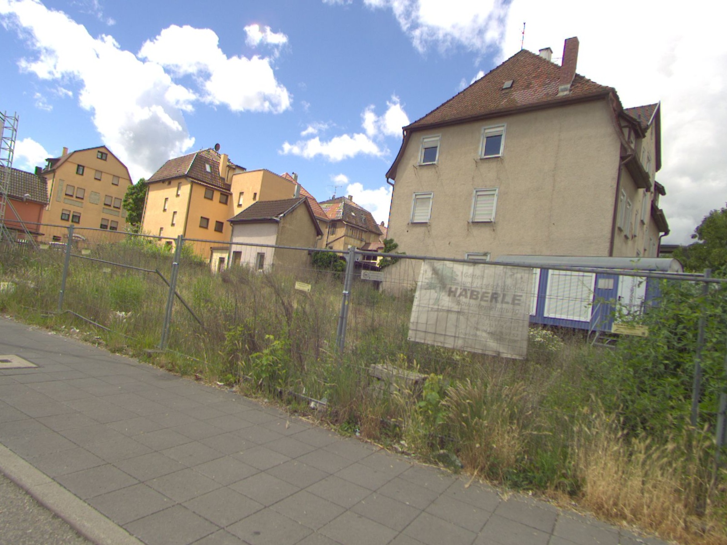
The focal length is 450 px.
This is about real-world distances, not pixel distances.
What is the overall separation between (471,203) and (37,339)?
18550 millimetres

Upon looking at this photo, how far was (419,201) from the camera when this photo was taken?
23697 millimetres

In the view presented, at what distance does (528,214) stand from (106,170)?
59334mm

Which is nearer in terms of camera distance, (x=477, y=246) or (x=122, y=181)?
(x=477, y=246)

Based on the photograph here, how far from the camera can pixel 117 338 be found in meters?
7.18

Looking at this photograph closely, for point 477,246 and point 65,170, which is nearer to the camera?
point 477,246

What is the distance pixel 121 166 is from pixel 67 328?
62187 millimetres

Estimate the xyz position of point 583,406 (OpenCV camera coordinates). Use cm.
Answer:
(293, 174, 616)

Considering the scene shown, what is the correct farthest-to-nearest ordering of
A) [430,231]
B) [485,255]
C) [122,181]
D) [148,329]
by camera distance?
[122,181], [430,231], [485,255], [148,329]

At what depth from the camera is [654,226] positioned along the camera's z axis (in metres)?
26.1

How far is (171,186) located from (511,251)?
41.4 m

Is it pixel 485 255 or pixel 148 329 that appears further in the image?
pixel 485 255

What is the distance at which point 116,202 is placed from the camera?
61.4m

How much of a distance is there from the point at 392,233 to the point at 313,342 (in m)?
17.4

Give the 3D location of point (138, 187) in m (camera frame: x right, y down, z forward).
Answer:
(-28.79, -10.50, 56.07)

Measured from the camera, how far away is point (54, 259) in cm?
1257

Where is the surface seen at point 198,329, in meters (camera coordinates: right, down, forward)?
(-3.10, 1.03, 8.25)

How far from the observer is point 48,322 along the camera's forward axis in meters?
8.28

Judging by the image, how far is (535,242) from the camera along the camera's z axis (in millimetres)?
19670

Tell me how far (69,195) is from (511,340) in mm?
66867

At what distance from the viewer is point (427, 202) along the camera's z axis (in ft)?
76.8

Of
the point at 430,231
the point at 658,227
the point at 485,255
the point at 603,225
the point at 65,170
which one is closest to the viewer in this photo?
the point at 603,225

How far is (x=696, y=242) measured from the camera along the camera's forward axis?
1535 inches
